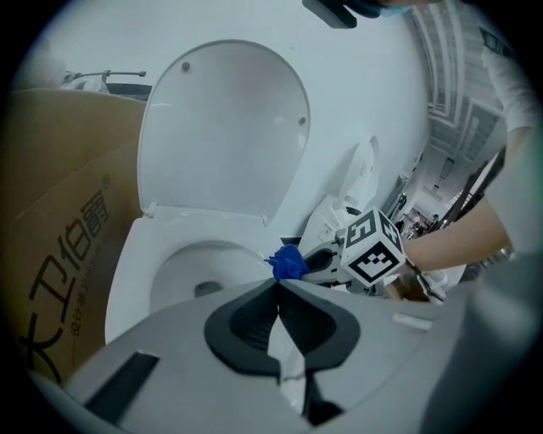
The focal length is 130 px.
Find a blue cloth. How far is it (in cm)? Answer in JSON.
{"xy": [288, 263], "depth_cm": 23.4}
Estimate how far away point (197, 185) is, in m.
0.26
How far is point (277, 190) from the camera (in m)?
0.36
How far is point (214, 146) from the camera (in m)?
0.23
